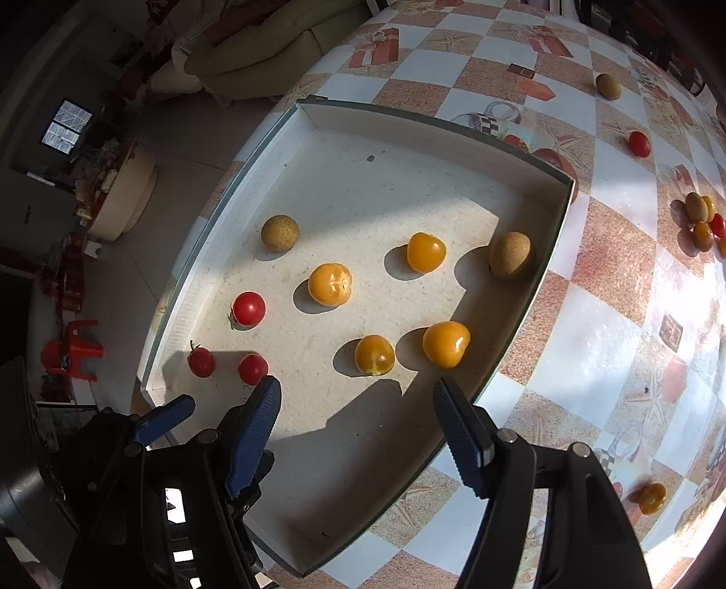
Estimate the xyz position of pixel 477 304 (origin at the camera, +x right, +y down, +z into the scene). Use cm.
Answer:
(6.6, -0.3, 14.2)

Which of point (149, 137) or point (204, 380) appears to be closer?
point (204, 380)

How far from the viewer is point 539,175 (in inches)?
4.61

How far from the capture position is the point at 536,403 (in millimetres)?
123

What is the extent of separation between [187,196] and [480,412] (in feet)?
5.346

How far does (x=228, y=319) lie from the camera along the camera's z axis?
0.659ft

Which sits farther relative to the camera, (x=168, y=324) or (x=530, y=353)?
(x=168, y=324)

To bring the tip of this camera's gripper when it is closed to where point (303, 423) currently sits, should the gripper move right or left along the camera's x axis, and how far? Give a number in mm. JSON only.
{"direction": "left", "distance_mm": 35}

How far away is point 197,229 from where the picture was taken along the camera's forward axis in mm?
236

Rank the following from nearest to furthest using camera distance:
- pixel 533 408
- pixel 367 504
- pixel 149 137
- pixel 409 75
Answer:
pixel 533 408 < pixel 367 504 < pixel 409 75 < pixel 149 137

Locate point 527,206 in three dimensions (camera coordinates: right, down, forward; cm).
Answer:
(10.4, -6.3, 13.8)

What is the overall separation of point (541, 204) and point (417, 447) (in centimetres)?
16.2

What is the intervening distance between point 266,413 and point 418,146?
0.182m

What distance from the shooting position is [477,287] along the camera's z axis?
0.143m

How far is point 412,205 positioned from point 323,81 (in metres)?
0.190

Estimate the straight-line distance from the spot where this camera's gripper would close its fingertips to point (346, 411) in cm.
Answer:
3.8

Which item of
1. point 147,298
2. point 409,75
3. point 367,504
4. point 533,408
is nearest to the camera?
point 533,408

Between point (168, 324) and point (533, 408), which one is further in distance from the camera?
point (168, 324)

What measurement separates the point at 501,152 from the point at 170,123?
9.116 feet

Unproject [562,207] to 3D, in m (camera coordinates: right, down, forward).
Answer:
(0.104, -0.052, 0.106)

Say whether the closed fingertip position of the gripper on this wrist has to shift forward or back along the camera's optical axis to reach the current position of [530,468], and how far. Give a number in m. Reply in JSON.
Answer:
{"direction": "back", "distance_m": 0.074}

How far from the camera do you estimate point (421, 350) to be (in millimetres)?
149

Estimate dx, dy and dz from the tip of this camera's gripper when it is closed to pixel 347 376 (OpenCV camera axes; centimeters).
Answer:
(-0.6, 0.3, 3.1)

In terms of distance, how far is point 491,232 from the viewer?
0.145m

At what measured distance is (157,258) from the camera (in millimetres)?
1244

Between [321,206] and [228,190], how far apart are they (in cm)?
7.5

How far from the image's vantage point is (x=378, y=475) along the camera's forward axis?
145 millimetres
